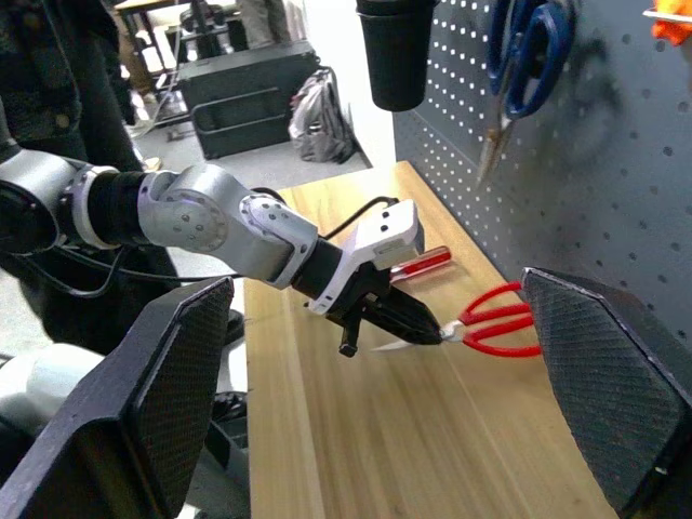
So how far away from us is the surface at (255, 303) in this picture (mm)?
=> 510
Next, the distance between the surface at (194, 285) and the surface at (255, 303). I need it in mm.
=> 427
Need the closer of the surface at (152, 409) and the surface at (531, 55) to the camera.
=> surface at (152, 409)
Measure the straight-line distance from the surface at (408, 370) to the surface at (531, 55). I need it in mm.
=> 269
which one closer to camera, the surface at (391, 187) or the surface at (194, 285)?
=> surface at (194, 285)
